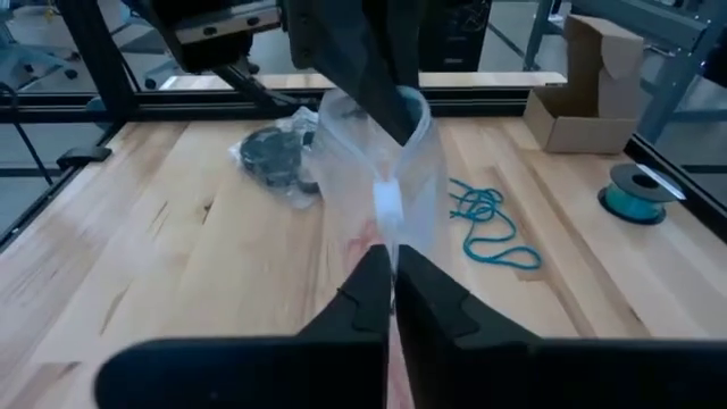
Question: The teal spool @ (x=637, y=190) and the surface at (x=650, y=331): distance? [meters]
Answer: 0.159 m.

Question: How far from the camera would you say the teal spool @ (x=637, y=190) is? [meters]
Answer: 0.385 m.

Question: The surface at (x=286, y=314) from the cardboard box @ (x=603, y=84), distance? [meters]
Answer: 0.443 m.

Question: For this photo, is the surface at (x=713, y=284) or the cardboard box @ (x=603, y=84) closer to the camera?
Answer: The surface at (x=713, y=284).

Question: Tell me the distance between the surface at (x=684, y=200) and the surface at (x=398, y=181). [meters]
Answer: 0.441 m.

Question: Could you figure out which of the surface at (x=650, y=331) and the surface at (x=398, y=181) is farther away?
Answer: The surface at (x=650, y=331).

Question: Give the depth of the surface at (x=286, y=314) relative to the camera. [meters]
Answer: 0.306 m.

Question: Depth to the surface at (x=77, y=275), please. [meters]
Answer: 0.336 m.

